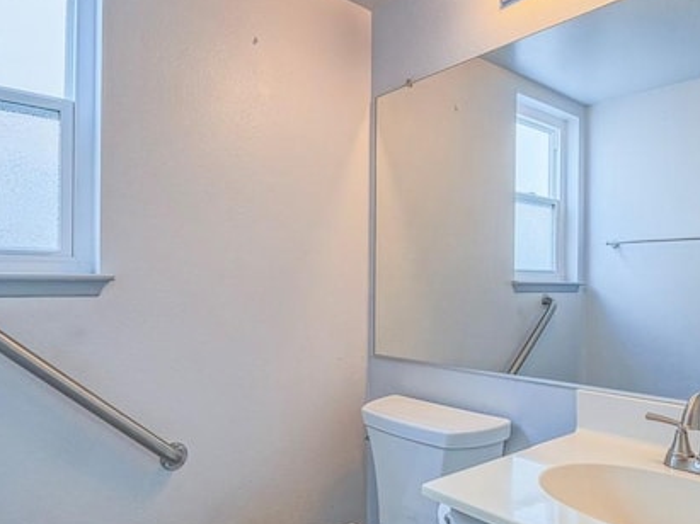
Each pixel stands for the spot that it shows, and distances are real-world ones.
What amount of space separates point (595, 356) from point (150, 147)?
1.29 metres

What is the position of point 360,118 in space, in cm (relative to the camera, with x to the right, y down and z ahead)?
(4, -52, 186)

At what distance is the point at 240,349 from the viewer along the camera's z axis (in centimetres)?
153

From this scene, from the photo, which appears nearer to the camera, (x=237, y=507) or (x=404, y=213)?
(x=237, y=507)

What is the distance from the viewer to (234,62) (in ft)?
5.09

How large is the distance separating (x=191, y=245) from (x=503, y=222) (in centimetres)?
92

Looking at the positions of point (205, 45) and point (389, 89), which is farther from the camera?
point (389, 89)

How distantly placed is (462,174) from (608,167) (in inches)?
18.8

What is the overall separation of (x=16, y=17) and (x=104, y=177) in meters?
0.44

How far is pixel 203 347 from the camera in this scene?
4.78 ft

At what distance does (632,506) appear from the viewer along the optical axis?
3.09ft

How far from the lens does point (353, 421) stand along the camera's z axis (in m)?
1.78

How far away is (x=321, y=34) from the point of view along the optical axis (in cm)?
175

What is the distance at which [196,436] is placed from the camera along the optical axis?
1427 mm

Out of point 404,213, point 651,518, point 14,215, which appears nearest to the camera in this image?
point 651,518

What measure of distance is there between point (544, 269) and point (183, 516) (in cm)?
123

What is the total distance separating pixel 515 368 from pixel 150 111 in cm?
123

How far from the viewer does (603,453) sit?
1038mm

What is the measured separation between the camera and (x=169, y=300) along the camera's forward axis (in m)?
1.40

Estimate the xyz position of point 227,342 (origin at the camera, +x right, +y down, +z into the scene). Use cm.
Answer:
(-36, 24, 150)

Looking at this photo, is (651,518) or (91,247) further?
(91,247)

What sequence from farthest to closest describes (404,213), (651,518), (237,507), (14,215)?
(404,213)
(237,507)
(14,215)
(651,518)

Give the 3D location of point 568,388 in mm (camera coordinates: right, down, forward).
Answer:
(554, 324, 1254)
